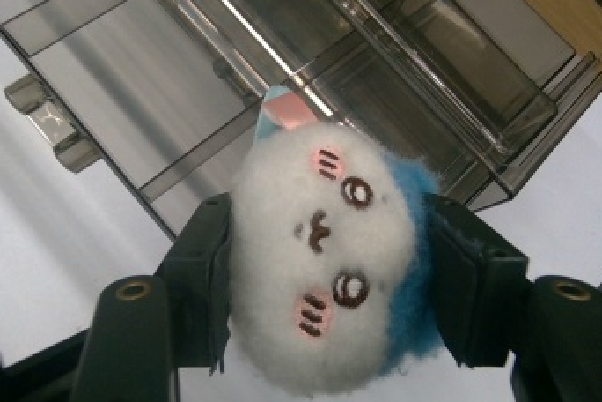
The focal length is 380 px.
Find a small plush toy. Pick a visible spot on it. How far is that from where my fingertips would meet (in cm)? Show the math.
Where the fingertips would meet: at (325, 218), depth ≈ 11.2 cm
Small plush toy: at (330, 260), depth ≈ 6.6 cm
Forward = object depth − fingertip depth = 6.6 − 11.2 = -4.6 cm
Right of the fingertips ≈ -0.3 cm
Down from the fingertips ≈ 0.5 cm
Total distance = √(forward² + right² + down²) = √((-4.6)² + (-0.3)² + 0.5²) = 4.6 cm
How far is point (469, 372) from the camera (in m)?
0.209
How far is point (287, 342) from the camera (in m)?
0.066
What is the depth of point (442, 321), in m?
0.075
